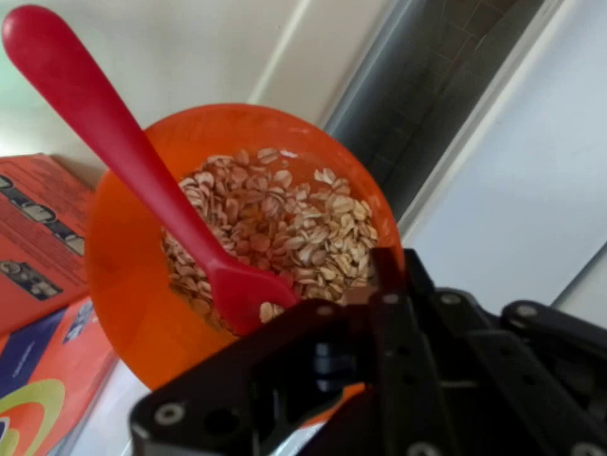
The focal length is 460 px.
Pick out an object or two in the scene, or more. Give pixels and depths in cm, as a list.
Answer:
- red spoon (112, 135): 12.4 cm

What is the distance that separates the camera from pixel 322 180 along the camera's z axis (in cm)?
18.2

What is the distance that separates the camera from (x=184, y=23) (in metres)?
0.24

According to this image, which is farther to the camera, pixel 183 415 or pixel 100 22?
pixel 100 22

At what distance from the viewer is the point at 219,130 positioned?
0.574 feet

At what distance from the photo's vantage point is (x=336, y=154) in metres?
0.16

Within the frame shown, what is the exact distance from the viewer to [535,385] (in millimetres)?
87

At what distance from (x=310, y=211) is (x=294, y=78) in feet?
0.28

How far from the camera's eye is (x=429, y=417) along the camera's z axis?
0.248 ft

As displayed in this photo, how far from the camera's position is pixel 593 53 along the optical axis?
20.5cm

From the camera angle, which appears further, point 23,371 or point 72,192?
point 72,192

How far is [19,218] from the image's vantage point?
210 mm

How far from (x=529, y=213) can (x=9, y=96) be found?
0.30m

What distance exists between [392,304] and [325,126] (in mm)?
135

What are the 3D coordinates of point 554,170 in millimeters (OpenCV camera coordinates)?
(119, -27, 219)

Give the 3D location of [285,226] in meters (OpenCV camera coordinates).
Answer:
(-0.007, -0.001, 0.188)

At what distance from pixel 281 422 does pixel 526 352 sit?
57 millimetres

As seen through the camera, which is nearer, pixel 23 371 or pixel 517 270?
pixel 23 371
